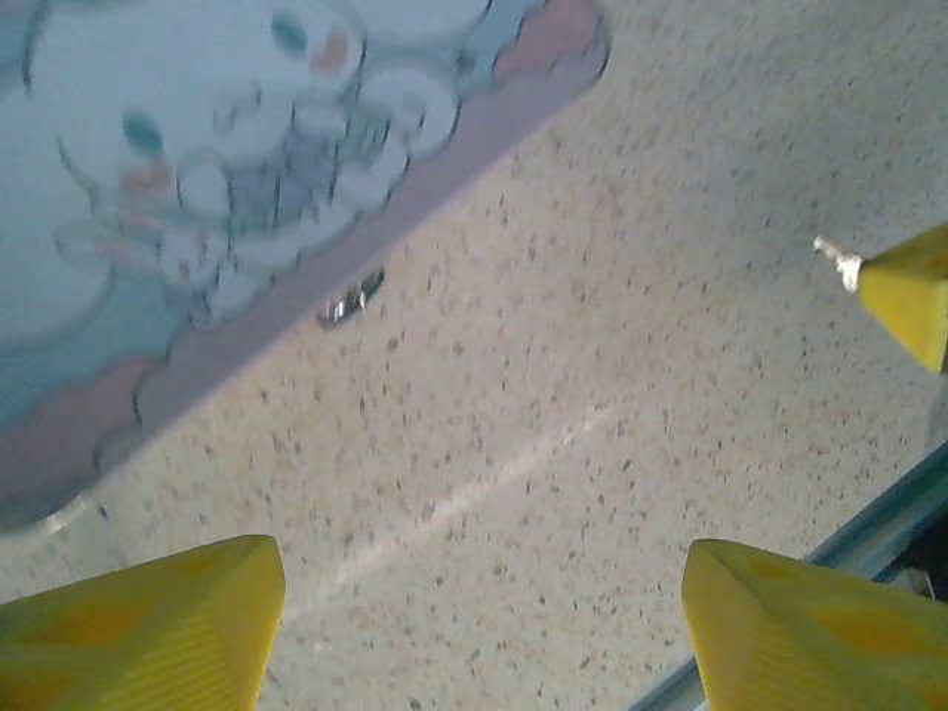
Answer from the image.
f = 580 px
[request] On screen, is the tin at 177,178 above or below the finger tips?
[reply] In the image, the tin at 177,178 is above the finger tips.
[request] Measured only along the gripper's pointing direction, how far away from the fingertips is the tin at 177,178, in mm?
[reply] Approximately 45 millimeters.
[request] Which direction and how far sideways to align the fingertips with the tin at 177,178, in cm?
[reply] About 5.9 centimeters to the left, I think.
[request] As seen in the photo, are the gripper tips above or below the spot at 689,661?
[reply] The gripper tips appear above the spot at 689,661 in the photo.
